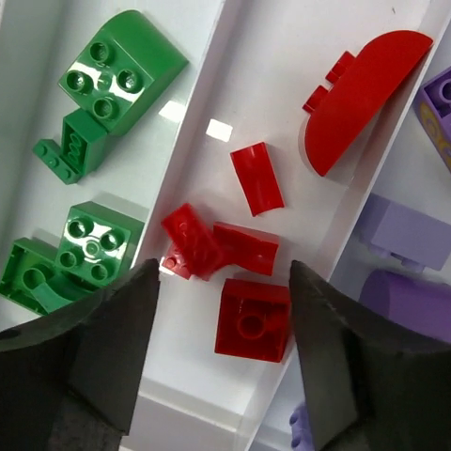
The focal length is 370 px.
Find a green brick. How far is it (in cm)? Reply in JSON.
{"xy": [129, 63], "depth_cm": 15.7}
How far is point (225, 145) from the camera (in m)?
0.178
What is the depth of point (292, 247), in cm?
18.5
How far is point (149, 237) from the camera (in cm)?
16.7
